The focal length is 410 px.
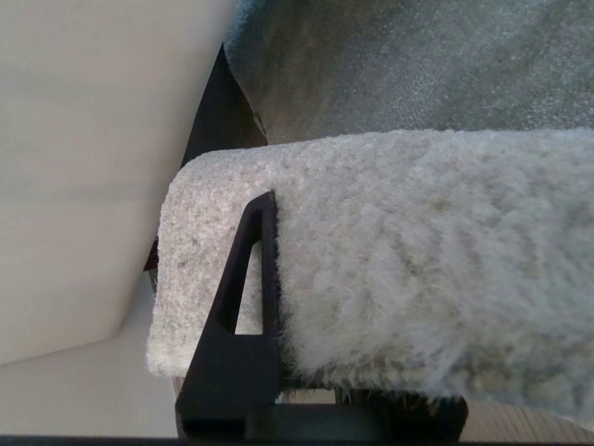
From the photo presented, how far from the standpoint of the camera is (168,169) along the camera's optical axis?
281 millimetres

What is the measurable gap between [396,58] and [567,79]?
122mm

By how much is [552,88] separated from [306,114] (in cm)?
22.4

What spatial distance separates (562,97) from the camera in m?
0.229

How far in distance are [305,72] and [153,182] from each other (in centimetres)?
20.2

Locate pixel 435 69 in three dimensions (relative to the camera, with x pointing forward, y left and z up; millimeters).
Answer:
(289, -95, 107)

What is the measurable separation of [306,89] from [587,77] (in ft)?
0.788

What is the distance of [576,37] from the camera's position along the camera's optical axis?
0.727ft

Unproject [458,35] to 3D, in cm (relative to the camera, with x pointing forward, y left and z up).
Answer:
(27.3, -10.5, 12.3)

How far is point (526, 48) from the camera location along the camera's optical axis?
241 mm

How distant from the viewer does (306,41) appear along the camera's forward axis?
1.299 ft

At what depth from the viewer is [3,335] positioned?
1.423ft

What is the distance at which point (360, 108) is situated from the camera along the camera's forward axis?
13.81 inches

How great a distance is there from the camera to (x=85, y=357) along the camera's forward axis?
0.627 metres

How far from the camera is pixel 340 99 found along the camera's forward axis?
0.369 metres

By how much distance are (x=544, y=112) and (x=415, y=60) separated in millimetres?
101

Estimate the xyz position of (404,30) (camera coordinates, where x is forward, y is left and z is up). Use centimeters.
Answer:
(30.5, -7.9, 14.2)
